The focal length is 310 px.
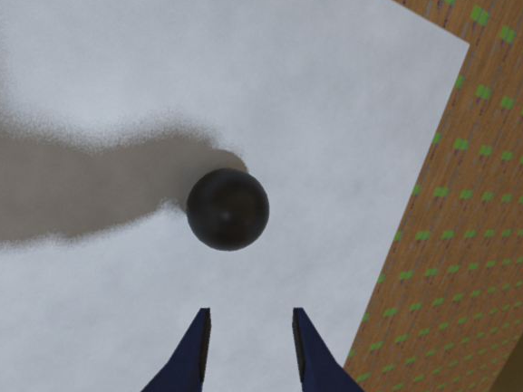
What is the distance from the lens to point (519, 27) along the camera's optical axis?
156.0 cm

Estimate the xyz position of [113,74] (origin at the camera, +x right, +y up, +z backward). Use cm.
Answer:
(-8.6, 6.9, -17.4)

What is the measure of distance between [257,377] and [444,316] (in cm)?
260.8

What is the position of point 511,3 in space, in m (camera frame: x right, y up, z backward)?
(1.132, 0.876, -1.465)

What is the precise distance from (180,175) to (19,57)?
0.352ft

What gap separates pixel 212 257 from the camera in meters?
0.256

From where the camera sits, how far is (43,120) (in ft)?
0.542

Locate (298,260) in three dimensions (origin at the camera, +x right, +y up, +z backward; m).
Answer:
(0.036, -0.064, -0.308)

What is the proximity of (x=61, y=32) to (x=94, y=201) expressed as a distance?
96 mm

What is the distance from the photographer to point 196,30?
188 millimetres

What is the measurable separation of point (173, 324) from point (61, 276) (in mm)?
100

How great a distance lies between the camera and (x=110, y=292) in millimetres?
222

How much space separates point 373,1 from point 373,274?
288 millimetres

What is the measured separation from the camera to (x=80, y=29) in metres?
0.159

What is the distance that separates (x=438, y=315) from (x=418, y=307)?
0.367 m

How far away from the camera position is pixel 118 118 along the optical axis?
7.21 inches

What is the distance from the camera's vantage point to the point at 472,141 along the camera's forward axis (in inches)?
68.15

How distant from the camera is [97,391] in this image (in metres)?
0.247
